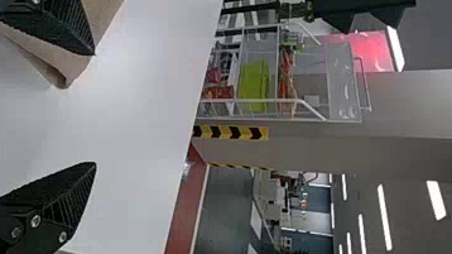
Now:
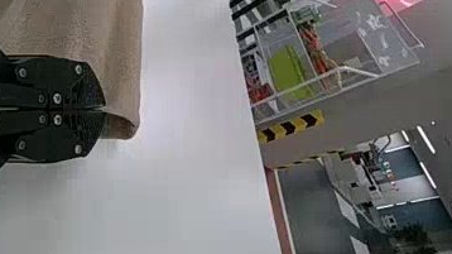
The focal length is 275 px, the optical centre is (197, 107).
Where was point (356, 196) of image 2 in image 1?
[269, 212]
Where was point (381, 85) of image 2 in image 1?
[325, 128]
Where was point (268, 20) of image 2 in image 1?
[258, 29]
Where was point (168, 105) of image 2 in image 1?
[116, 74]
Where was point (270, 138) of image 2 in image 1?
[215, 135]
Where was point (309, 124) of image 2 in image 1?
[254, 137]
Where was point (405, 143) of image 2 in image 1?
[328, 183]
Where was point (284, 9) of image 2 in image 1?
[277, 26]
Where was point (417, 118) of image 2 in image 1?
[341, 167]
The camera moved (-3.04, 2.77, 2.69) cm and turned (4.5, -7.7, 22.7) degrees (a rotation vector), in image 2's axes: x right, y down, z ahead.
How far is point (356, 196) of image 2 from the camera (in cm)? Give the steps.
Same point in image 1: (269, 212)
Lens distortion: small
Corrected for the turn = (269, 212) rotated by (-4.5, 7.7, -22.7) degrees = (356, 197)
Disparity in y = 197 − 196 = 1 px, too small to triangulate
Depth ≈ 762.1 cm
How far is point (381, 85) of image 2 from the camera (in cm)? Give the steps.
Same point in image 1: (325, 128)
Lens distortion: small
Corrected for the turn = (325, 128) rotated by (-4.5, 7.7, -22.7) degrees = (375, 89)
Disparity in x = 375 − 381 = -6 px, too small to triangulate
Depth ≈ 208.3 cm
